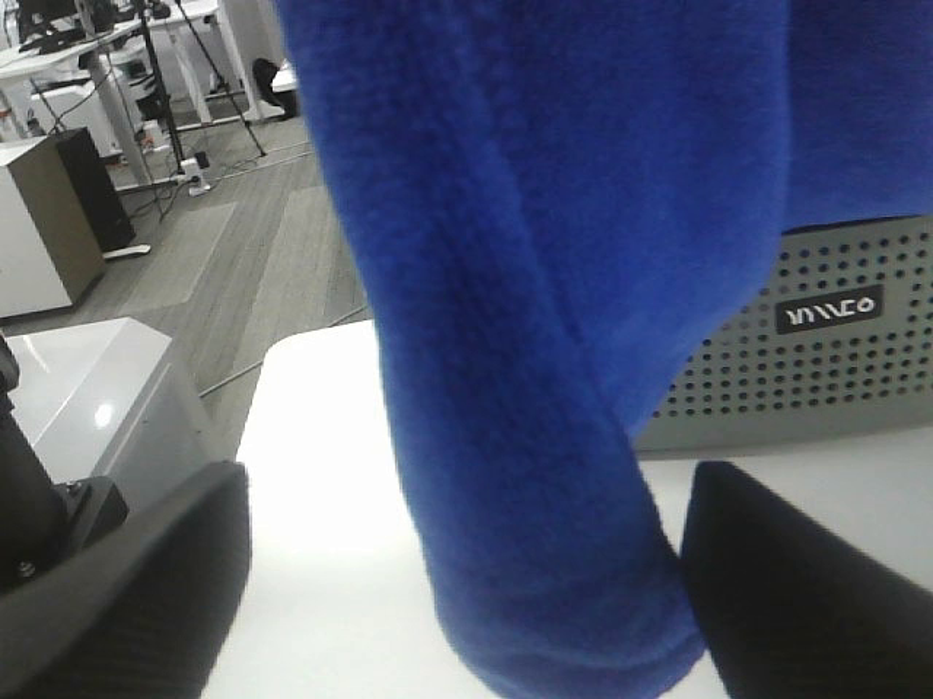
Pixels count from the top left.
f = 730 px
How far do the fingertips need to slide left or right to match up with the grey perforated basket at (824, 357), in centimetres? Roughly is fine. It comes to 21 cm right.
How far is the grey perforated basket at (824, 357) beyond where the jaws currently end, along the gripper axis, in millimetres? The grey perforated basket at (824, 357): 273 mm.
